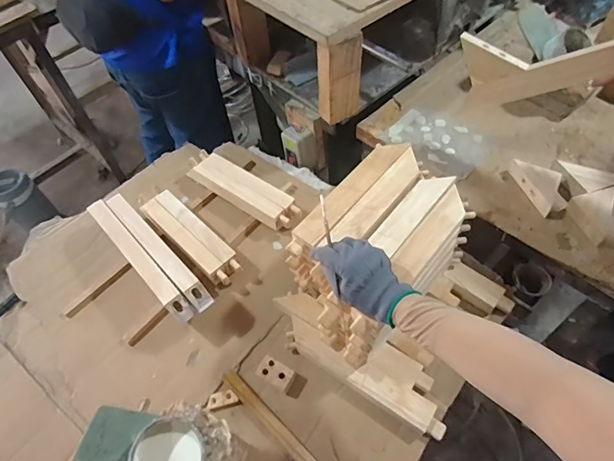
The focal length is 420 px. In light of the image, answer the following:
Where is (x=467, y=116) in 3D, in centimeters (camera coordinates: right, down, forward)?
(32.5, -23.1, 84.3)

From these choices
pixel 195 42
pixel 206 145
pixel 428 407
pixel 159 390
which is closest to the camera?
pixel 428 407

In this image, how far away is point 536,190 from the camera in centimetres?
73.0

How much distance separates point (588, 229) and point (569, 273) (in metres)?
0.080

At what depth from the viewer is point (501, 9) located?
3.702 ft

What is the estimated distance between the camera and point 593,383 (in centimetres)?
35.6

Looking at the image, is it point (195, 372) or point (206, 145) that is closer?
point (195, 372)

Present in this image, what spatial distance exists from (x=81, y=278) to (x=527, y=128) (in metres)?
0.938

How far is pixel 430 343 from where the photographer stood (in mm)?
467

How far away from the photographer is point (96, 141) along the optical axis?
175.8 cm

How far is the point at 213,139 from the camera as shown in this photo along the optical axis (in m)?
1.271

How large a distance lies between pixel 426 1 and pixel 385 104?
0.269m

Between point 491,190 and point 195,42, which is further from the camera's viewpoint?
point 195,42

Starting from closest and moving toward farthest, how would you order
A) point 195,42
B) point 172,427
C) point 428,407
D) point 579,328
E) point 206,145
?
point 172,427 → point 428,407 → point 579,328 → point 195,42 → point 206,145

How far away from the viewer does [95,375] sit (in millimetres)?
718

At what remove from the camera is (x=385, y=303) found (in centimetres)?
51.5

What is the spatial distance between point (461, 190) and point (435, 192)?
0.454 feet

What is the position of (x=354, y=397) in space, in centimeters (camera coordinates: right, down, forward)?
(7.7, 26.9, 67.3)

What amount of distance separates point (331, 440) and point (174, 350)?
30.8 cm

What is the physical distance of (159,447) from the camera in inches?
19.48

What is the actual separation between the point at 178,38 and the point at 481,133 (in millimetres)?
744

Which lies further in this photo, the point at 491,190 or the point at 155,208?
the point at 155,208

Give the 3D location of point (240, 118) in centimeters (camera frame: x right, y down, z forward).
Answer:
(-34.5, -58.1, 217.1)
